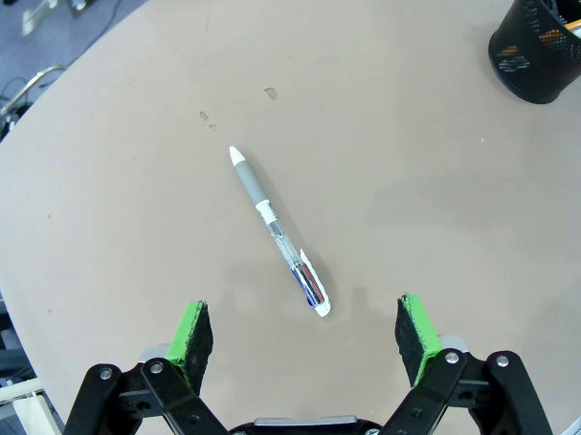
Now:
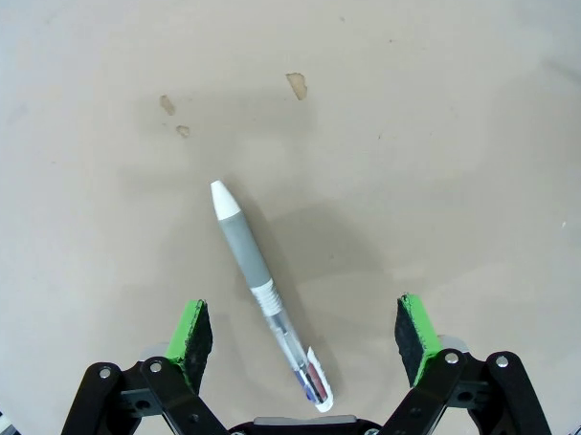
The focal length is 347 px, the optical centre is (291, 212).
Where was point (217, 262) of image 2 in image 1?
[235, 198]
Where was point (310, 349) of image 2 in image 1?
[302, 251]
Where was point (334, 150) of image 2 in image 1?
[296, 121]
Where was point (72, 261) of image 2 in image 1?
[141, 218]
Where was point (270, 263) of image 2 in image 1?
[268, 192]
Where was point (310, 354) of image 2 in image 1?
[302, 255]
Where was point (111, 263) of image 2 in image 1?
[168, 213]
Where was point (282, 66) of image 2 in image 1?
[262, 85]
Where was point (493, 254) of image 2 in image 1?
[423, 166]
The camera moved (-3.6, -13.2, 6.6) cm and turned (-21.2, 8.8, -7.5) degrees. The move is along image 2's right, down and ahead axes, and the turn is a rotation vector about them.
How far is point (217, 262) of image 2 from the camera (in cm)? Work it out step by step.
In image 1: (235, 198)
Lens distortion: small
Corrected for the turn = (235, 198) rotated by (21.2, -8.8, 7.5) degrees = (182, 45)
Parallax in y = 45 − 262 = -217 px
Pixels from centre = 45 − 212 = -167 px
Depth = (focal length × move down − pixels from centre × move ahead) / parallax = (347 × (-13.2) − (-167) × 6.6) / (-217) = (-4580.4 − (-1102.2)) / (-217) = -3478.2 / (-217) = 16.0 cm
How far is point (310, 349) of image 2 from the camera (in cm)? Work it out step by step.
In image 1: (302, 251)
Lens distortion: too large to triangulate
Depth by eye ≈ 16.7 cm
